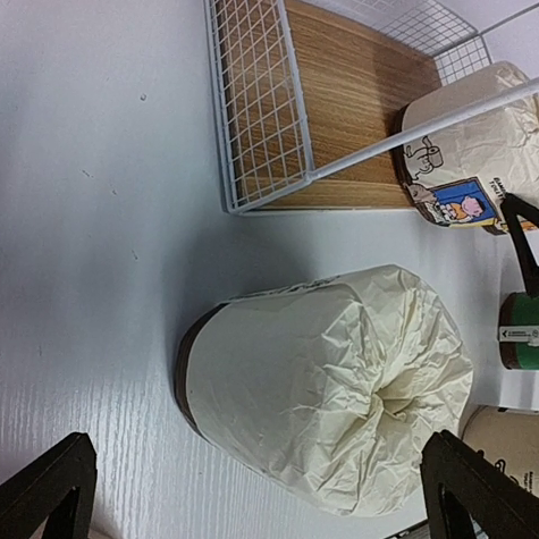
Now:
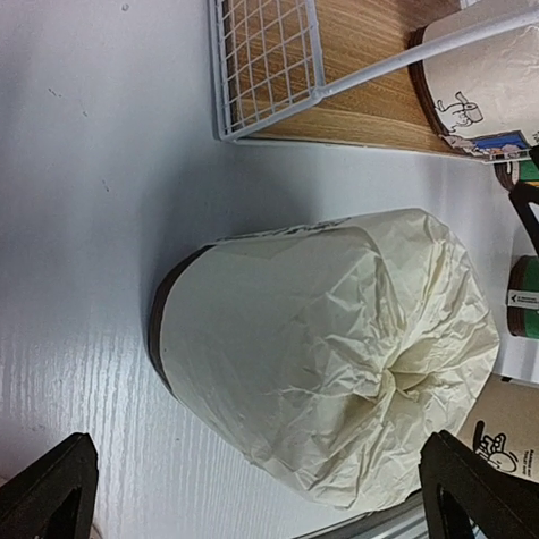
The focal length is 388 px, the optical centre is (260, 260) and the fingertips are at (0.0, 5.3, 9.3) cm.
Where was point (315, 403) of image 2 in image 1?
[318, 417]
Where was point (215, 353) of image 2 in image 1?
[236, 387]
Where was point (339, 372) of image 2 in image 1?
[335, 393]
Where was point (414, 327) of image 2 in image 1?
[395, 358]
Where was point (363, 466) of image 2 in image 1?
[361, 474]
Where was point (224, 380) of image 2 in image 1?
[244, 408]
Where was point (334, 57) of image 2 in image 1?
[323, 132]
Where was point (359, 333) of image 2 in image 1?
[348, 363]
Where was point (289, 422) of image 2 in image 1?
[299, 433]
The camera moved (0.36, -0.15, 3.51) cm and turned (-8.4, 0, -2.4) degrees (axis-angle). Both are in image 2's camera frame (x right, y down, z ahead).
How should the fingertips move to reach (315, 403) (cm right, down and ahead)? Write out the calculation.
Match in image 1: (318, 417)
Lens distortion: too large to triangulate
Depth by eye ≈ 9.6 cm
Right of the camera ≈ 1.4 cm
Down from the camera ≈ 3.7 cm
From the fingertips = (right, down, depth) - fingertips = (1.4, 3.7, 9.6) - (0.0, 5.3, 9.3) = (1.4, -1.6, 0.3) cm
Between the fingers? maybe
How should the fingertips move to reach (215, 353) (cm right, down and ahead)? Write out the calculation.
Match in image 1: (236, 387)
Lens distortion: too large to triangulate
Depth by eye ≈ 12.8 cm
Right of the camera = (x - centre x) × depth / focal length = (215 - 260) × 12.8 / 388 = -1.5 cm
Down from the camera = (y - centre y) × depth / focal length = (353 - 260) × 12.8 / 388 = 3.1 cm
From the fingertips = (right, down, depth) - fingertips = (-1.5, 3.1, 12.8) - (0.0, 5.3, 9.3) = (-1.5, -2.2, 3.5) cm
Between the fingers? no
